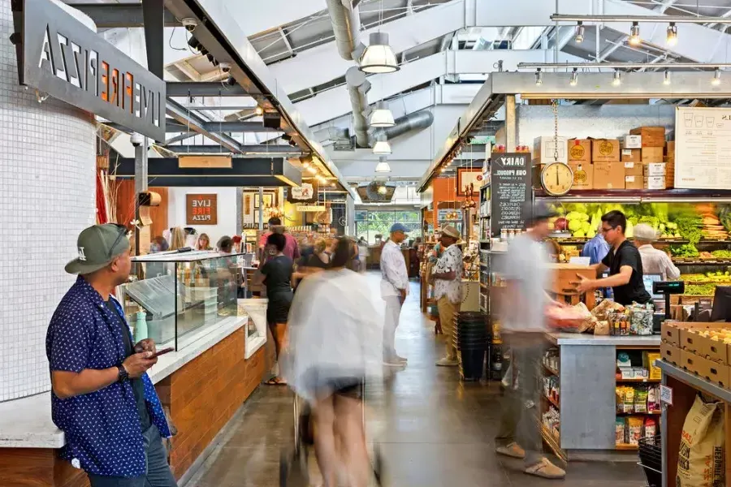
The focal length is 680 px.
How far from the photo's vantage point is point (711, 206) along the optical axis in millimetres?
8555

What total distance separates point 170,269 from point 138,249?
3.39 m

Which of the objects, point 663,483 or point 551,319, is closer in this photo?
point 663,483

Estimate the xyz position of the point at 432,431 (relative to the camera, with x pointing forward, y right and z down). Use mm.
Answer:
(6098, 602, 1690)

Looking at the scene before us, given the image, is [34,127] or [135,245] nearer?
[34,127]

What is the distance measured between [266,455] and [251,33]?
632 centimetres

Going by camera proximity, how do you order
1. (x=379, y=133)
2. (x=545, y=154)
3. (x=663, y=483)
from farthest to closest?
(x=379, y=133)
(x=545, y=154)
(x=663, y=483)

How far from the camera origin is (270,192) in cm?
1870

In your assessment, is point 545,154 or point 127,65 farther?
point 545,154

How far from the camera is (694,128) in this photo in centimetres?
762

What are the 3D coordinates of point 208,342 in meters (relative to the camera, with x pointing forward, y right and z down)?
(5.22, -1.21, 0.76)

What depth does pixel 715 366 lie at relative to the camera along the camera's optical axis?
3184mm

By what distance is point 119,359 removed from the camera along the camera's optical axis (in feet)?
8.72

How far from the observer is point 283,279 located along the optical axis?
769cm

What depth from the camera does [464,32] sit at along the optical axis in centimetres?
1647

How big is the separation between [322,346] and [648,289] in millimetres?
4761

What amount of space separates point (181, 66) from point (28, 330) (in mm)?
8367

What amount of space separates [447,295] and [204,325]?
13.7 feet

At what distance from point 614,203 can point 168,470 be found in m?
6.48

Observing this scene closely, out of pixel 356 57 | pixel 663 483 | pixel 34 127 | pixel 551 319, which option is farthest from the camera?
pixel 356 57

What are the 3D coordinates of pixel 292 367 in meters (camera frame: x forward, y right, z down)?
(4.24, -0.45, 0.77)

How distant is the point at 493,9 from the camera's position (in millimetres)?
12508

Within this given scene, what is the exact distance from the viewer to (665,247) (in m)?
8.45
